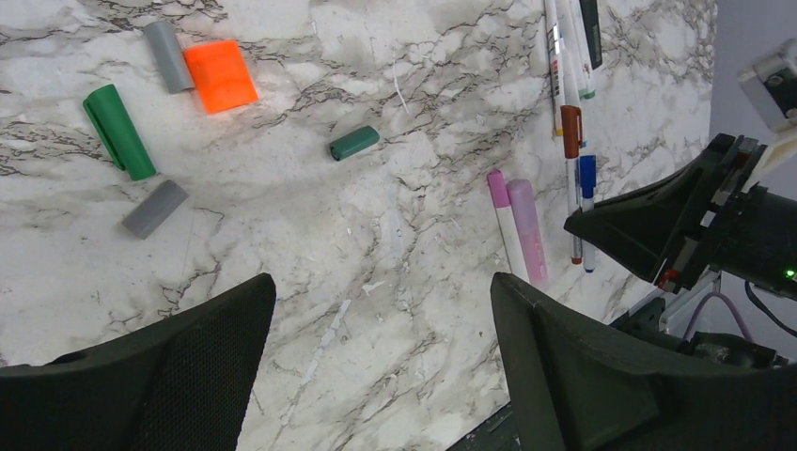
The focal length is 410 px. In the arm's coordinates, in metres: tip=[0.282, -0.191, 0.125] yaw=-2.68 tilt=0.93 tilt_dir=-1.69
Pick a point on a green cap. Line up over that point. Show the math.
Green cap: pixel (103, 105)
Where the gripper would land: (273, 240)
Offset right in the picture ~ -0.077 m
Offset up in the picture ~ 0.068 m
Picture right, in the arm's axes = (cos(yaw), sin(yaw)) = (cos(-2.68), sin(-2.68)) = (-0.895, -0.445)
Picture up, in the arm's axes = (-sin(yaw), cos(yaw)) = (0.445, -0.895)
Move = offset right * picture right + offset up * picture up = -0.077 * (-0.895, -0.445) + 0.068 * (0.445, -0.895) = (0.099, -0.027) m
Goal = tip + move = (0.282, -0.191) + (0.099, -0.027) = (0.381, -0.218) m
Distance to move = sqrt(0.099**2 + (-0.027)**2) = 0.103 m
Lined up to begin with (within 0.02 m)? 0.103 >= 0.02, so no
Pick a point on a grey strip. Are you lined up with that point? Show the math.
Grey strip: pixel (150, 213)
Where the gripper would land: (273, 240)
Offset right in the picture ~ -0.062 m
Offset up in the picture ~ 0.020 m
Picture right, in the arm's axes = (cos(yaw), sin(yaw)) = (cos(-2.68), sin(-2.68)) = (-0.895, -0.445)
Picture up, in the arm's axes = (-sin(yaw), cos(yaw)) = (0.445, -0.895)
Move = offset right * picture right + offset up * picture up = -0.062 * (-0.895, -0.445) + 0.020 * (0.445, -0.895) = (0.064, 0.010) m
Goal = tip + move = (0.282, -0.191) + (0.064, 0.010) = (0.346, -0.181) m
Distance to move = sqrt(0.064**2 + 0.010**2) = 0.065 m
Lined up (within 0.02 m)? 0.065 >= 0.02, so no
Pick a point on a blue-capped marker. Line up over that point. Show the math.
Blue-capped marker: pixel (587, 168)
Where the gripper would land: (273, 240)
Offset right in the picture ~ 0.219 m
Offset up in the picture ~ 0.043 m
Picture right, in the arm's axes = (cos(yaw), sin(yaw)) = (cos(-2.68), sin(-2.68)) = (-0.895, -0.445)
Picture up, in the arm's axes = (-sin(yaw), cos(yaw)) = (0.445, -0.895)
Move = offset right * picture right + offset up * picture up = 0.219 * (-0.895, -0.445) + 0.043 * (0.445, -0.895) = (-0.177, -0.136) m
Goal = tip + move = (0.282, -0.191) + (-0.177, -0.136) = (0.105, -0.327) m
Distance to move = sqrt((-0.177)**2 + (-0.136)**2) = 0.223 m
Lined up to begin with (within 0.02 m)? 0.223 >= 0.02, so no
